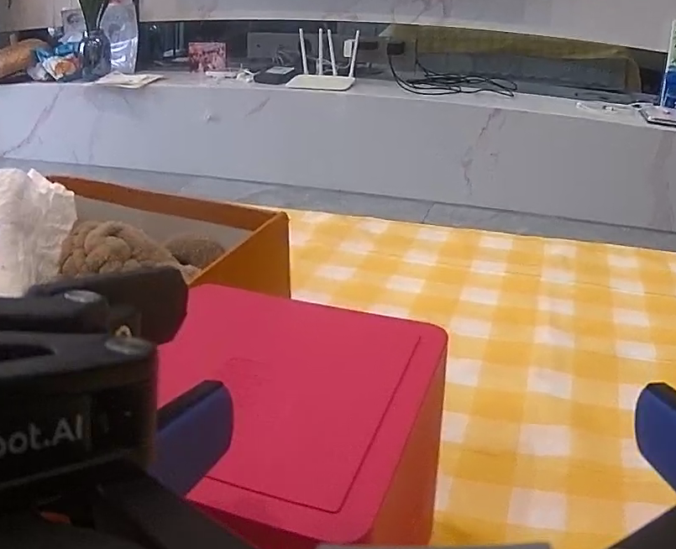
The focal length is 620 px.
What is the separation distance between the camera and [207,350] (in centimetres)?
22.9

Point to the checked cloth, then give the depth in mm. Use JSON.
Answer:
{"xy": [657, 344], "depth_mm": 415}

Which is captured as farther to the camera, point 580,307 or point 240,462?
point 580,307

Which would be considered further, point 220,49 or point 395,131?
point 220,49

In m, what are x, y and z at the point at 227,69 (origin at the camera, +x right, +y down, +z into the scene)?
(-0.395, -0.692, 2.058)

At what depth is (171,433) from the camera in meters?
0.108

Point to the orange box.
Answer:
(245, 235)

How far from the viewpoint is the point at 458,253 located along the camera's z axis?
562mm

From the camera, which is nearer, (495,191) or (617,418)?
(617,418)

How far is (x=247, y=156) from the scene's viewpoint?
6.287 ft

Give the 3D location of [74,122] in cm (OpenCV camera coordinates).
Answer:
(-97.1, -52.8, 209.5)

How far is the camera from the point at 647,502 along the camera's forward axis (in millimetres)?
283

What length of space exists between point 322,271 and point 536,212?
4.293ft

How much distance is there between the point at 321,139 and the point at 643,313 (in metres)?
1.453

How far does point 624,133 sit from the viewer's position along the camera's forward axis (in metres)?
1.524

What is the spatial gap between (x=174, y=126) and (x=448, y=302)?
66.04 inches

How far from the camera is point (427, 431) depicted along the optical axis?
0.733ft

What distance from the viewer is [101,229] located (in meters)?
0.348

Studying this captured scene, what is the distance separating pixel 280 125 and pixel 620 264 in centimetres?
143.5
